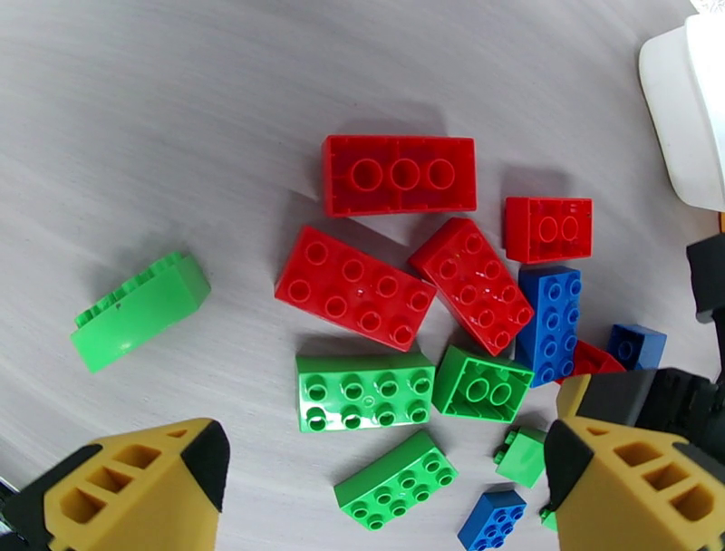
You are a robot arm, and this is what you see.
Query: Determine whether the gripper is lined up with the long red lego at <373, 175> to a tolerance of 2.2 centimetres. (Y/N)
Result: N
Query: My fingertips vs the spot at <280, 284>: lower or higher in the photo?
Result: lower
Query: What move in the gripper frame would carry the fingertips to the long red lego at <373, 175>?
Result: left: 0.3 centimetres, up: 4.8 centimetres, forward: 9.3 centimetres
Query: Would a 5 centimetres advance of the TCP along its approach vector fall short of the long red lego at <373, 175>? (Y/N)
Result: Y
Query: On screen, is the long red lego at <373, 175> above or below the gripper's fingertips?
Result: above
